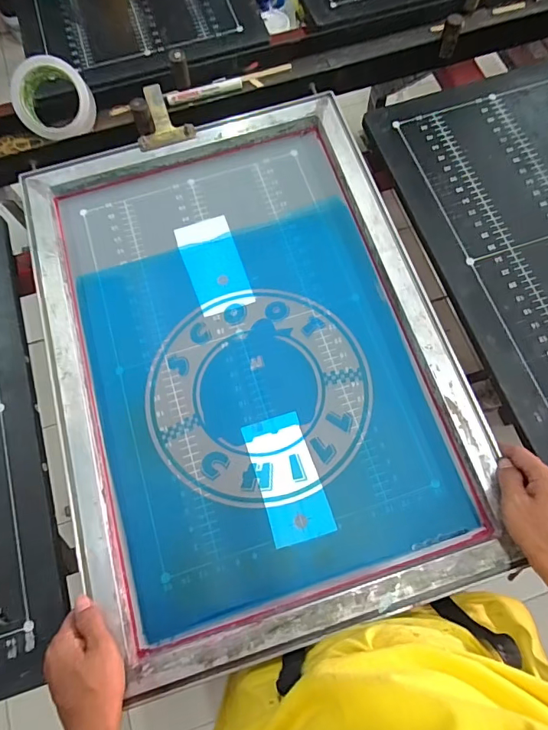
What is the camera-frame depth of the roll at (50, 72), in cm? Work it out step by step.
Opposite edges: (10, 101), (95, 101)
Real size across the line of sight ≈ 12.0 cm
Apparent size = 95 - 10 = 85 px
Focal length ≈ 440 px
Distance from the camera = focal length · real size / apparent size = 440 · 12.0 / 85 = 62.1 cm
